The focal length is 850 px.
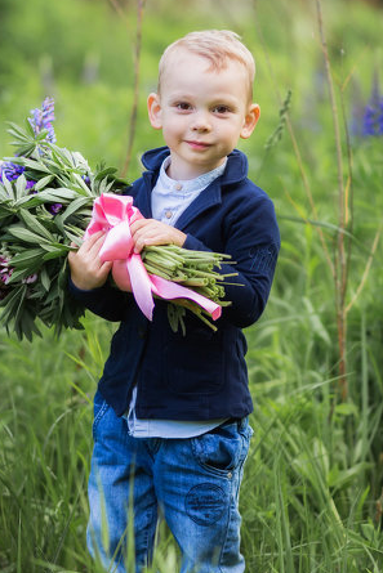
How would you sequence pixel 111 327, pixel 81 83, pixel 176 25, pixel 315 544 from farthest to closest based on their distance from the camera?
1. pixel 176 25
2. pixel 81 83
3. pixel 111 327
4. pixel 315 544

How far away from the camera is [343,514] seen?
253cm

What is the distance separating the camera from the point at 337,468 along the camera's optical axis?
98.2 inches

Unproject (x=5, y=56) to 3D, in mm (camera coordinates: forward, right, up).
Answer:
(7806, -1739, 2159)

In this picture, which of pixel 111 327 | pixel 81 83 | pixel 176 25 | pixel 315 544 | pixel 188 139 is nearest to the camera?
pixel 188 139

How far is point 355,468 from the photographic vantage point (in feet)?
8.03

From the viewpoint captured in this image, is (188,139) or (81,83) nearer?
(188,139)

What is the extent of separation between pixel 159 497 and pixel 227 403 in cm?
29

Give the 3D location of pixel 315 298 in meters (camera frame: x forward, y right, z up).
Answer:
(3.23, 0.47, -0.04)

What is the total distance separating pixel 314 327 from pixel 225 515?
105 cm

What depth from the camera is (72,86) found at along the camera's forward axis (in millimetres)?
7100

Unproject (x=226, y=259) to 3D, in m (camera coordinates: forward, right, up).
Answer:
(1.89, 0.08, 0.06)

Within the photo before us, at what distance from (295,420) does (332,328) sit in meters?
0.52

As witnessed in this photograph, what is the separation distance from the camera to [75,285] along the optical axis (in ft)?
6.05

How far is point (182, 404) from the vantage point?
6.16 feet

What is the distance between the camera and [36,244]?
1865mm

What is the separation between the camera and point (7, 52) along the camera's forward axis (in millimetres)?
7903

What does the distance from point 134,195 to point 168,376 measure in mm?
451

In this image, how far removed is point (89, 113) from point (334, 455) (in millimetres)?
3455

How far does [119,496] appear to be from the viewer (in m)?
1.99

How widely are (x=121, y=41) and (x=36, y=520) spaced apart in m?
7.22

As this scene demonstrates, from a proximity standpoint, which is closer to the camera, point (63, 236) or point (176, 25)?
point (63, 236)
